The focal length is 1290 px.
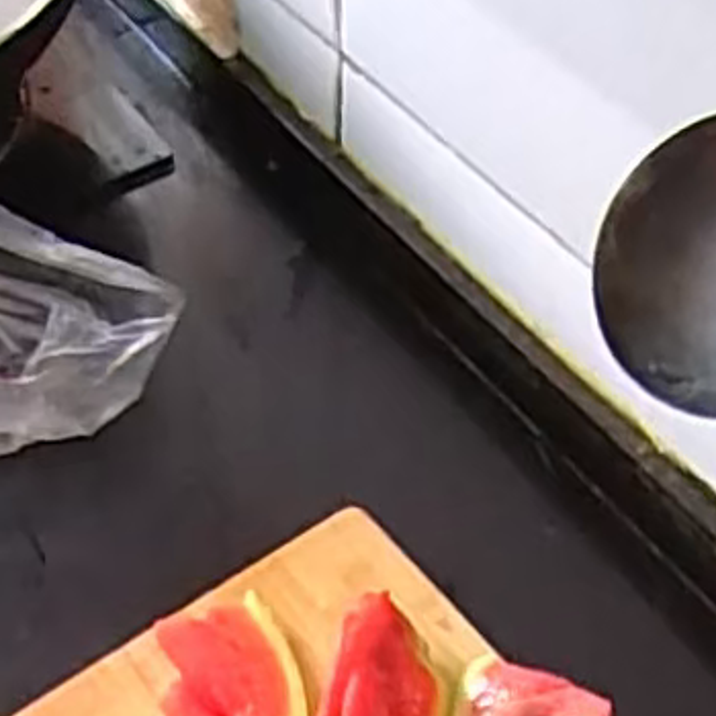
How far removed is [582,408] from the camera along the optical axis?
714mm

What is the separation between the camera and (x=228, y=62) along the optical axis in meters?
0.895

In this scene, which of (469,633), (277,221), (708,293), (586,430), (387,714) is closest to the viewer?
(708,293)

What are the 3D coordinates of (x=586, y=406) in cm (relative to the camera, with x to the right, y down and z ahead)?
(12.2, 2.6, 71.2)

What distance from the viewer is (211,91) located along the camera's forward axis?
92.2 cm

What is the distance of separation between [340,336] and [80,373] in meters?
0.199

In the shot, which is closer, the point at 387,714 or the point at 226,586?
the point at 387,714

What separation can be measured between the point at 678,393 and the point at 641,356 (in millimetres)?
19

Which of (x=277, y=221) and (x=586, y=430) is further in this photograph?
(x=277, y=221)

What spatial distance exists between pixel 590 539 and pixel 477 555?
0.070m

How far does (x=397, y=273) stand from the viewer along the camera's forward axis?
790mm

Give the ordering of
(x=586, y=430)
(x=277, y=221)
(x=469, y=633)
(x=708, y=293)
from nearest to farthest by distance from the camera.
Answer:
(x=708, y=293)
(x=469, y=633)
(x=586, y=430)
(x=277, y=221)

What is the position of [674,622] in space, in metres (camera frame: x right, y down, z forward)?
(0.163, 0.138, 0.692)

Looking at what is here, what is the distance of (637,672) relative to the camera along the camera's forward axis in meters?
0.696

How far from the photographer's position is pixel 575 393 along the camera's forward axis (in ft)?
2.346

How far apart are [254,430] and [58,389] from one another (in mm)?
165

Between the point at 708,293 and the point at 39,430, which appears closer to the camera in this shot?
the point at 708,293

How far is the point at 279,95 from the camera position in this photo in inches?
33.49

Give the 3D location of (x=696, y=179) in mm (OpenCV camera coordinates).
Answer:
(121, -65, 476)

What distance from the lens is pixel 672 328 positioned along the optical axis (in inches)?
19.28

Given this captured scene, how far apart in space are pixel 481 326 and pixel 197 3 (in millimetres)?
327

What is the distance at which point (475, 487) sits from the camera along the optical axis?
2.517 ft

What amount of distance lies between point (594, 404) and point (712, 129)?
260 millimetres
